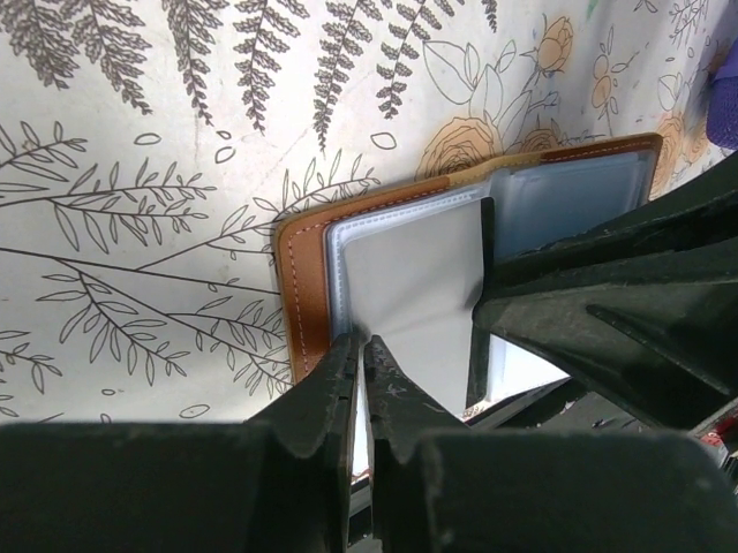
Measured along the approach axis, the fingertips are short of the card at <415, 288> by 0.015 m.
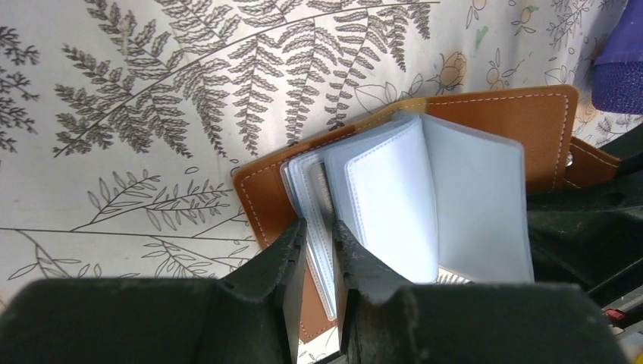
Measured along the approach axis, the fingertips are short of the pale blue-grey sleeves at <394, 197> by 0.007 m.
